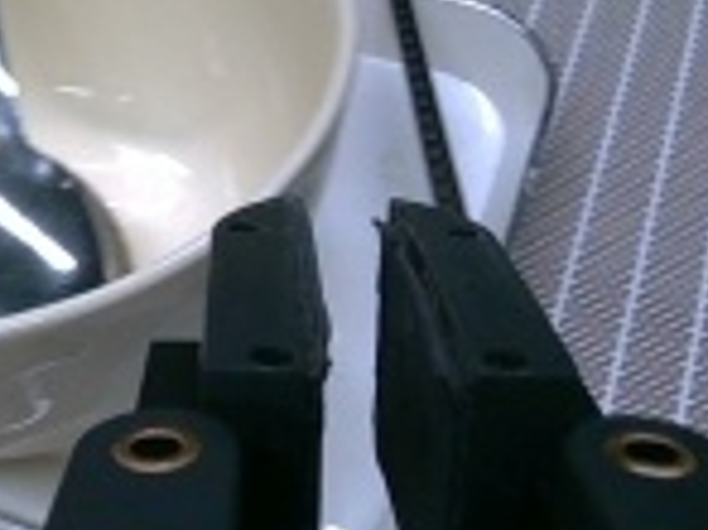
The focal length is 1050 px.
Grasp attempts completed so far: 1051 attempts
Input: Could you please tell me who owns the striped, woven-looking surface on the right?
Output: I'm sorry, but the photo can't show who owns it.
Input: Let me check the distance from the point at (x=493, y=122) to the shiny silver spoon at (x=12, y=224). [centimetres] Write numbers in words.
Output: Eleven centimetres.
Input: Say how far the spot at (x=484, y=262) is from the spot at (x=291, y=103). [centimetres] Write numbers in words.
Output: Ten centimetres.
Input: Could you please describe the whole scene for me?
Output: A black two-jawed gripper reaches in from the bottom of the view, over a white tray-like item with rounded corners. To the left is a cream bowl with a shiny metal utensil in it, and a thin, dark, textured strip runs down from the top. A greyish woven-looking surface with pale stripes fills the right side.
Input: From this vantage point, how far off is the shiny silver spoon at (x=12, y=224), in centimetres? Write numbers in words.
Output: Eighteen centimetres.
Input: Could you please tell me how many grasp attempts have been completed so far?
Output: 1051 attempts.
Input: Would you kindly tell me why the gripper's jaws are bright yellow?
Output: They're actually black, not yellow.
